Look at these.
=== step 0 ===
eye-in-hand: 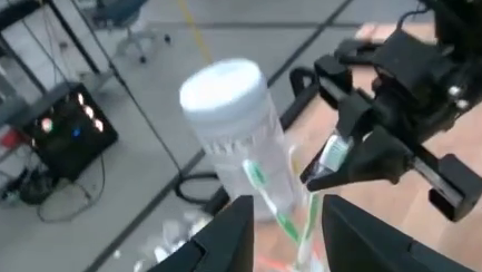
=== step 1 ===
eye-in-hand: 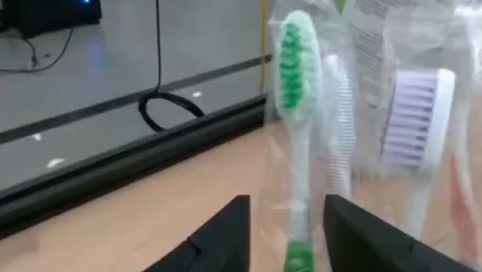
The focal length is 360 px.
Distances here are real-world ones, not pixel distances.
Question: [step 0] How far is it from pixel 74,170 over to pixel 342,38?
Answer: Roughly 2.11 metres.

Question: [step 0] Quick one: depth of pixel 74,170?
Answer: Roughly 2.41 metres.

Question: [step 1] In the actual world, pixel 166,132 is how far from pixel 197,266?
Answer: Roughly 0.22 metres.

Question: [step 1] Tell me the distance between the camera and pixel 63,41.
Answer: Roughly 2.02 metres.

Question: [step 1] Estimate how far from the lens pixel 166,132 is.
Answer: Roughly 0.28 metres.

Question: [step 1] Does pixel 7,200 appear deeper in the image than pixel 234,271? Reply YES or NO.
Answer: YES.

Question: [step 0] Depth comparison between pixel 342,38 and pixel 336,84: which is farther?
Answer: Pixel 342,38.

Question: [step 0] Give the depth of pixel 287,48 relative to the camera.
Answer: Roughly 2.81 metres.

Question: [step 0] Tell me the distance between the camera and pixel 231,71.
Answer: Roughly 0.45 metres.

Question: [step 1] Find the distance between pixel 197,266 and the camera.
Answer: Roughly 0.06 metres.

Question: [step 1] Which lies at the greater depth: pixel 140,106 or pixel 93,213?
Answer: Pixel 140,106.

